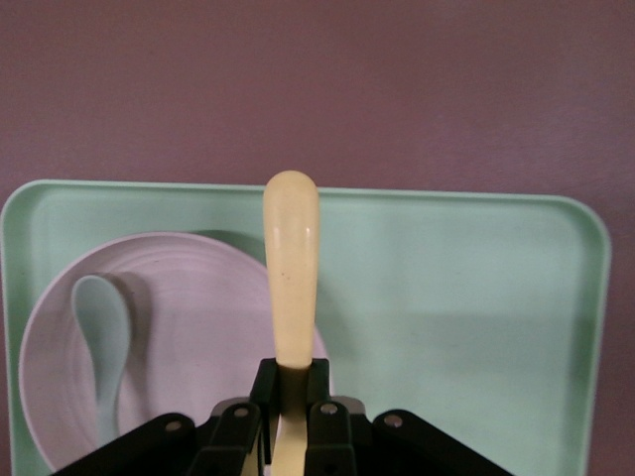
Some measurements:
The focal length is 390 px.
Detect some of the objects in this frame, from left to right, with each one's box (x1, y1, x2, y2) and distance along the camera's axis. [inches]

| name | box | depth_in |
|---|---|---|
| mint green tray | [2, 180, 610, 476] | 9.3 |
| pink plate | [19, 232, 274, 470] | 9.7 |
| light blue spoon | [71, 275, 131, 446] | 9.4 |

